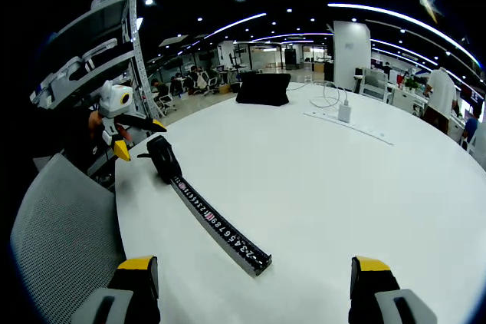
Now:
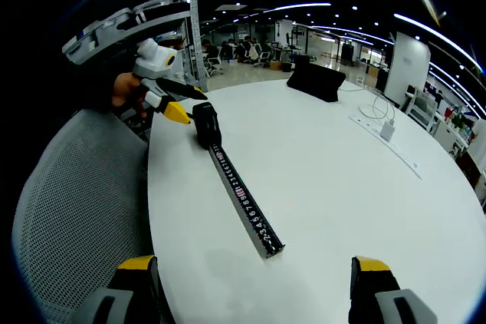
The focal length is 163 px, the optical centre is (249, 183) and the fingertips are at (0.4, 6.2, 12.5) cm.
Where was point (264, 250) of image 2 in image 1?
[251, 268]
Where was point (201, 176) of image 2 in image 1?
[168, 210]
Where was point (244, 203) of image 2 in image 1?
[216, 225]
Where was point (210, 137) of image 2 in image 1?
[169, 170]
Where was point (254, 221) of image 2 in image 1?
[232, 241]
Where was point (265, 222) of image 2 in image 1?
[243, 238]
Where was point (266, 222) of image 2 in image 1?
[244, 238]
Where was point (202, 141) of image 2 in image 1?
[163, 176]
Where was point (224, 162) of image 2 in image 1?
[187, 191]
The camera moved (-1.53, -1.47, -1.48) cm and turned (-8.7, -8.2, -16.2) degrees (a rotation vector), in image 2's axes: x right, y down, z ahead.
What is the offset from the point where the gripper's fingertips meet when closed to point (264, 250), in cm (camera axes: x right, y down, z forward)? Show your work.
Match in image 1: (251, 268)
Lens distortion: too large to triangulate
Estimated depth ≈ 18.5 cm
Right of the camera ≈ 1.8 cm
Down from the camera ≈ 8.1 cm
From the fingertips = (right, down, depth) - fingertips = (1.8, 8.1, 18.5) - (0.4, 6.2, 12.5) = (1.4, 1.9, 6.0) cm
Between the fingers? no
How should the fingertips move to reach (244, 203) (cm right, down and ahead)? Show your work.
Match in image 1: (216, 225)
Lens distortion: too large to triangulate
Estimated depth ≈ 22.9 cm
Right of the camera = (x - centre x) × depth / focal length = (244 - 249) × 22.9 / 163 = -0.7 cm
Down from the camera = (y - centre y) × depth / focal length = (203 - 183) × 22.9 / 163 = 2.8 cm
From the fingertips = (right, down, depth) - fingertips = (-0.7, 2.8, 22.9) - (0.4, 6.2, 12.5) = (-1.1, -3.4, 10.4) cm
Between the fingers? no
